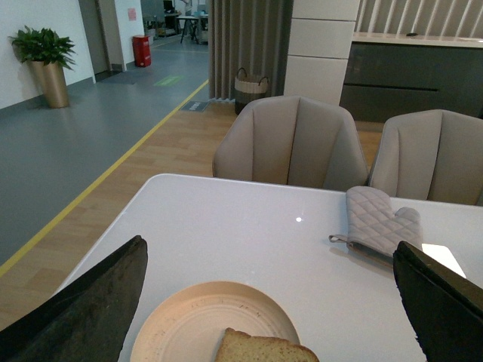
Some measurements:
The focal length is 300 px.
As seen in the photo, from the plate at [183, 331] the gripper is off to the right.
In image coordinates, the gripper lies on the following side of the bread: right.
